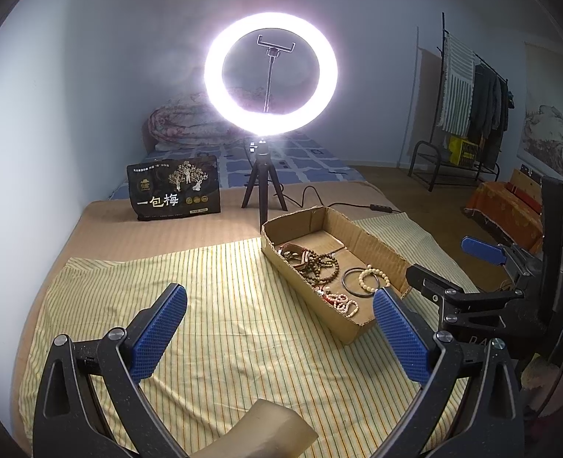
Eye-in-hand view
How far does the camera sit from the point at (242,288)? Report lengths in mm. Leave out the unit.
374

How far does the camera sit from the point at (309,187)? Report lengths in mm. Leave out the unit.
727

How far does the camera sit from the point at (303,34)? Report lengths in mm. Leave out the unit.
303

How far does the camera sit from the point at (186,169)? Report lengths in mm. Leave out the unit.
496

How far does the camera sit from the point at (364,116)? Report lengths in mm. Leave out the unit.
1776

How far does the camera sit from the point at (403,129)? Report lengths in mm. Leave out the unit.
1907

